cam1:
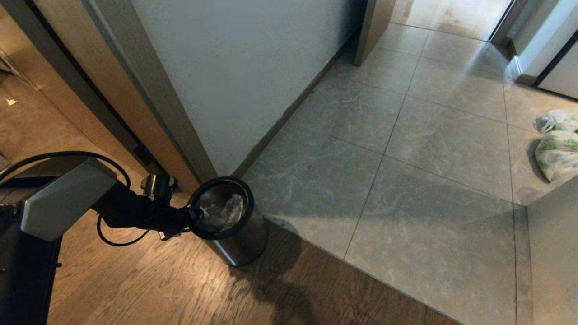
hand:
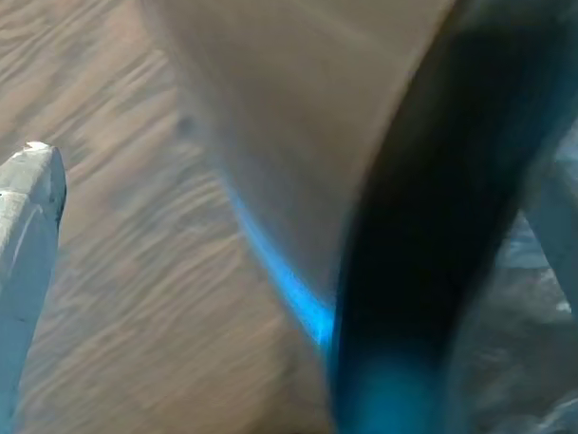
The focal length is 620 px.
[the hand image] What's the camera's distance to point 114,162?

around 0.416 m

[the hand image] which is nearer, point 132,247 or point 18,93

point 18,93

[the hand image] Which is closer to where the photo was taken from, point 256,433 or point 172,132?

point 172,132

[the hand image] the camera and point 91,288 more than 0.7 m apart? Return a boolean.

false

